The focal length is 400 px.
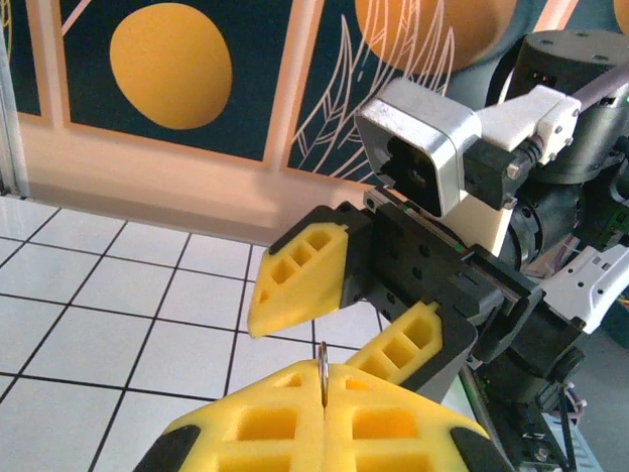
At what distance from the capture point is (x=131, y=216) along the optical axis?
720mm

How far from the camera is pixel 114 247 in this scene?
22.55 inches

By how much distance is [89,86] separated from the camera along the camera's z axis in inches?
23.76

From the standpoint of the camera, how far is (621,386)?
0.59m

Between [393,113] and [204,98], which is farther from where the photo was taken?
[204,98]

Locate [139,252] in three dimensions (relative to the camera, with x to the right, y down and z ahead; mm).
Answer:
(-254, 24, 578)

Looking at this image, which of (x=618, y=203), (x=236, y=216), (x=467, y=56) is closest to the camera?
(x=618, y=203)

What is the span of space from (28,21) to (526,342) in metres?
0.77

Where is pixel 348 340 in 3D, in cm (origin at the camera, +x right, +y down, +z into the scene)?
(4.5, 14.0, 53.3)

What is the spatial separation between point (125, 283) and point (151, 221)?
231 mm

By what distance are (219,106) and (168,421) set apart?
45.5cm

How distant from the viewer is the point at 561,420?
49.1 cm

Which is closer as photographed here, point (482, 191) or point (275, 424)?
point (275, 424)

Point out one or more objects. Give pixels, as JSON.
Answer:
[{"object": "thin ring", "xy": [324, 365]}]

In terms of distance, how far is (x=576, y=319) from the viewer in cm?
41.6

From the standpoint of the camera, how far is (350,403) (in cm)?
7.1

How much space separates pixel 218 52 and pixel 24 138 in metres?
0.35

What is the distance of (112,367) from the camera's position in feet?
1.37
